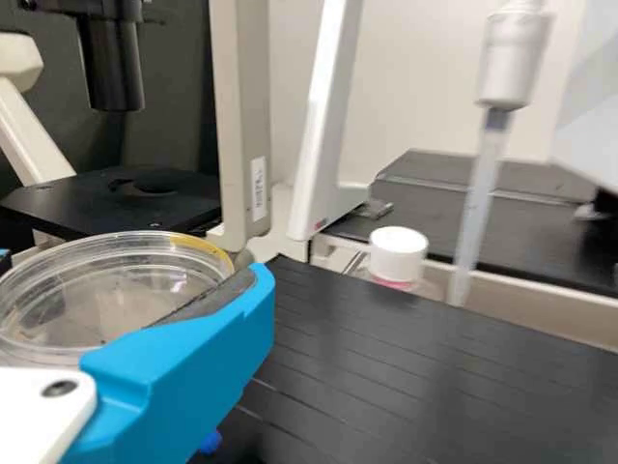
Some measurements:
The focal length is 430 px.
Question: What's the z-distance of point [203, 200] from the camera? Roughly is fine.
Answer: 42cm

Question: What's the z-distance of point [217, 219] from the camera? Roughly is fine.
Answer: 40cm

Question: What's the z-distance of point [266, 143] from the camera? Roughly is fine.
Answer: 36cm

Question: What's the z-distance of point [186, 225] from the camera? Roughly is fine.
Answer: 37cm

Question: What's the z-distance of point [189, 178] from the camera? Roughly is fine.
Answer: 50cm

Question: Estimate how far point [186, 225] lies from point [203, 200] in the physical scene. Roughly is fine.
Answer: 6cm

